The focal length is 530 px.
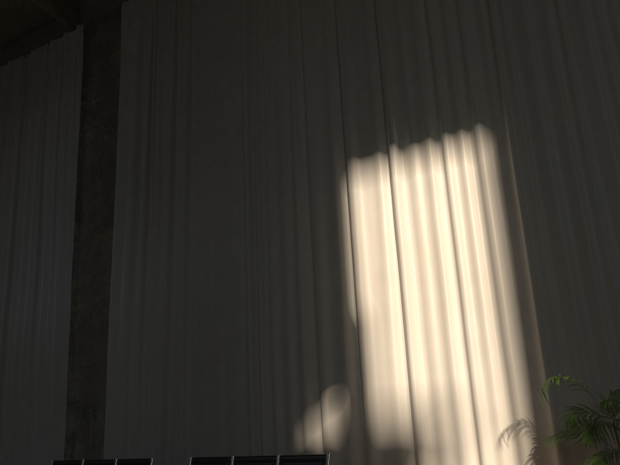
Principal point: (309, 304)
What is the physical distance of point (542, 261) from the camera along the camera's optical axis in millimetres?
5620

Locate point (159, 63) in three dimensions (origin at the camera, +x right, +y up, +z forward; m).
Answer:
(-2.50, 4.01, 8.85)

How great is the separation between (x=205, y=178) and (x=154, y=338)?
2494 millimetres

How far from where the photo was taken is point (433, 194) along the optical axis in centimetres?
627

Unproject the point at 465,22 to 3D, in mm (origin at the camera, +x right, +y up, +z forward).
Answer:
(1898, 3437, 6477)

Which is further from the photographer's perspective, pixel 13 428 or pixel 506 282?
pixel 13 428

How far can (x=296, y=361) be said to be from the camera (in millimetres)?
6733

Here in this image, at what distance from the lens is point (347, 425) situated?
6227mm

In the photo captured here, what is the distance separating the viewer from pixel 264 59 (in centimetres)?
783

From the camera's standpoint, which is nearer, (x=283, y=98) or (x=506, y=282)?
(x=506, y=282)

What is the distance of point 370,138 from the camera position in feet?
22.4

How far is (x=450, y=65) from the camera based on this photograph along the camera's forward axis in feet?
21.2

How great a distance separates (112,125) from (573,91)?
733 cm

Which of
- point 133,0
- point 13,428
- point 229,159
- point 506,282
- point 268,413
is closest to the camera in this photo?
point 506,282

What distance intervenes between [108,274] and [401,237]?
503 centimetres

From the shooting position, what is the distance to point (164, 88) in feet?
28.7

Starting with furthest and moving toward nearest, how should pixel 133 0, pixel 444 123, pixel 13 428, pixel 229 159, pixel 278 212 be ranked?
1. pixel 133 0
2. pixel 13 428
3. pixel 229 159
4. pixel 278 212
5. pixel 444 123

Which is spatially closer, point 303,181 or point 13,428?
point 303,181

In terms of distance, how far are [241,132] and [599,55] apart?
462cm

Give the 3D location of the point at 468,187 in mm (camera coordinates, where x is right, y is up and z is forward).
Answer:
(1818, 1344, 6111)

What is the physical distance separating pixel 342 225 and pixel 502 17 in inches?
120

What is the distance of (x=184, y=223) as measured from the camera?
7.92 meters

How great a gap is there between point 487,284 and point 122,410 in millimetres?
5417
